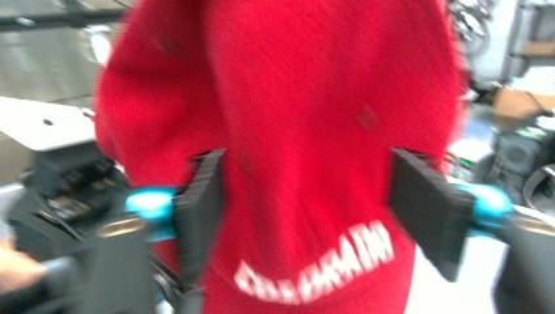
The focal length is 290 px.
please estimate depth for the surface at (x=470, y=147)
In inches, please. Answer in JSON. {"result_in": 66.7}
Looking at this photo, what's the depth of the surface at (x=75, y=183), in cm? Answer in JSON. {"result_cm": 17.9}
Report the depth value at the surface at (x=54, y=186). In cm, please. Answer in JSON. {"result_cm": 16.9}
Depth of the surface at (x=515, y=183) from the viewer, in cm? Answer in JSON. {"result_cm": 132.5}
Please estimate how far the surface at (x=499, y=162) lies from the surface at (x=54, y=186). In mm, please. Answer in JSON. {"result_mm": 1693}
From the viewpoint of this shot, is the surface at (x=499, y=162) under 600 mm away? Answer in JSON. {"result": false}
